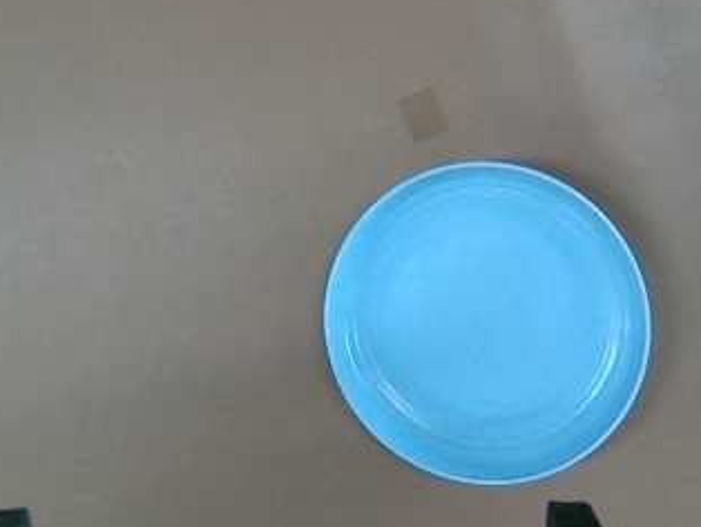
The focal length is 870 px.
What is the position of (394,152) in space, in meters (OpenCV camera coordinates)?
(0.028, -0.072, 0.554)

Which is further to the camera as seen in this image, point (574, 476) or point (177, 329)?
point (177, 329)

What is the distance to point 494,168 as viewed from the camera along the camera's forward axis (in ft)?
1.705

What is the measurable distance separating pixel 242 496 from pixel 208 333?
11.4 cm

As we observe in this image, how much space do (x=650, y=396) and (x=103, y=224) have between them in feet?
1.248

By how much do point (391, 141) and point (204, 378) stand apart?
0.683 feet

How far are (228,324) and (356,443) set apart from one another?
0.382ft

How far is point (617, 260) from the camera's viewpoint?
20.28 inches

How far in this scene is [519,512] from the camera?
0.563 metres

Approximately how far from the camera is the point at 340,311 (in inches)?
21.81

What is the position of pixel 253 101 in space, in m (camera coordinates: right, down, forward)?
(-0.065, -0.109, 0.572)

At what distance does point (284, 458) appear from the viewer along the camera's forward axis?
59.6cm

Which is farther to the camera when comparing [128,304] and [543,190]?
[128,304]

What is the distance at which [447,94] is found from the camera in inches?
21.35

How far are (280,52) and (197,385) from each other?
0.234 meters

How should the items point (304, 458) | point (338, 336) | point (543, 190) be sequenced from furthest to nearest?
point (304, 458) > point (338, 336) > point (543, 190)

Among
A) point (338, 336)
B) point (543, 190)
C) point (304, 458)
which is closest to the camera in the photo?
point (543, 190)

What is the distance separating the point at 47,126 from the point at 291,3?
0.198m

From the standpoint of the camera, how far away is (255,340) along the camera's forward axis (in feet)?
1.940

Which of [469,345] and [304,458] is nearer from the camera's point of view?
[469,345]

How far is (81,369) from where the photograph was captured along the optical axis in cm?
62.6

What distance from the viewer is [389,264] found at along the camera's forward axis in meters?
0.555

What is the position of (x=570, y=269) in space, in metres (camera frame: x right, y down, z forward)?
(0.134, 0.003, 0.531)
